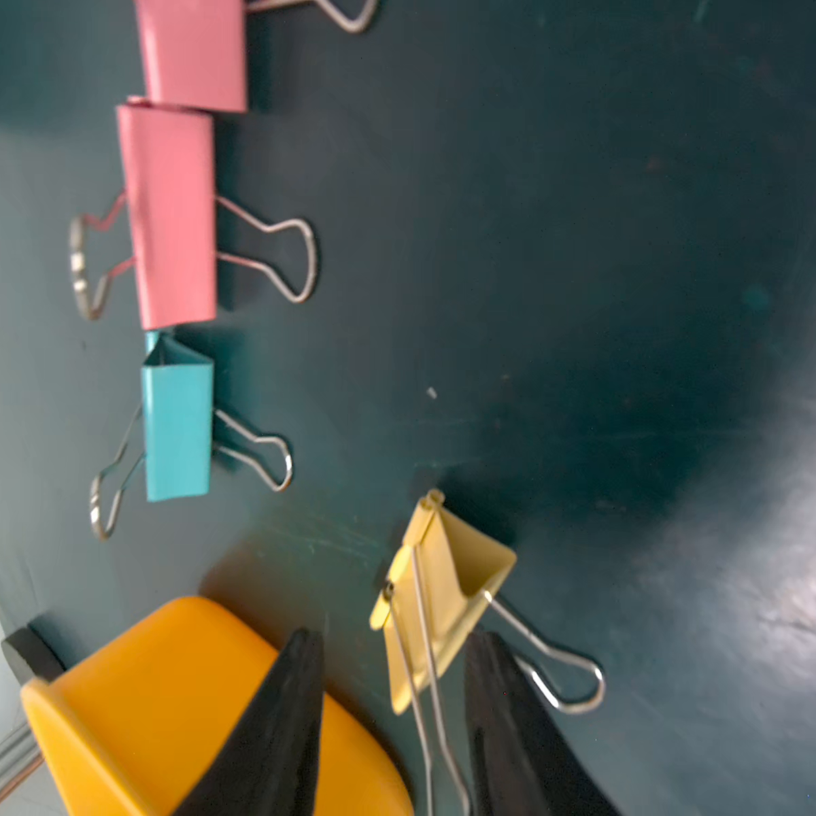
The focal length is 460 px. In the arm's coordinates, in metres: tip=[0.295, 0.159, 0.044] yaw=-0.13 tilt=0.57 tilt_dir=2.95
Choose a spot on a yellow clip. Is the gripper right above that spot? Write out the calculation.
Yellow clip: pixel (467, 562)
Spot straight below the gripper: (421, 602)
Error right in the image ≈ 0.008 m
Error up in the image ≈ 0.011 m
Image right, in the arm's axes = (cos(yaw), sin(yaw)) = (cos(-0.13), sin(-0.13)) = (0.992, -0.130)
Image up, in the arm's axes = (-sin(yaw), cos(yaw)) = (0.130, 0.992)
Move = error right × image right + error up × image up = 0.008 × (0.992, -0.130) + 0.011 × (0.130, 0.992) = (0.009, 0.010) m
New position = tip + move = (0.295, 0.159) + (0.009, 0.010) = (0.304, 0.169) m
Length of the move = √(0.009² + 0.010²) = 0.013 m
Lined up (within 0.02 m)? 0.013 < 0.02, so yes
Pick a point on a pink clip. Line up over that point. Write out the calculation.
Pink clip: pixel (190, 32)
Spot straight below the gripper: (421, 602)
Error right in the image ≈ -0.066 m
Error up in the image ≈ 0.111 m
Image right, in the arm's axes = (cos(yaw), sin(yaw)) = (cos(-0.13), sin(-0.13)) = (0.992, -0.130)
Image up, in the arm's axes = (-sin(yaw), cos(yaw)) = (0.130, 0.992)
Move = error right × image right + error up × image up = -0.066 × (0.992, -0.130) + 0.111 × (0.130, 0.992) = (-0.051, 0.119) m
New position = tip + move = (0.295, 0.159) + (-0.051, 0.119) = (0.244, 0.278) m
Length of the move = √((-0.051)² + 0.119²) = 0.129 m
Lined up already (within 0.02 m)? 0.129 ≥ 0.02, so no
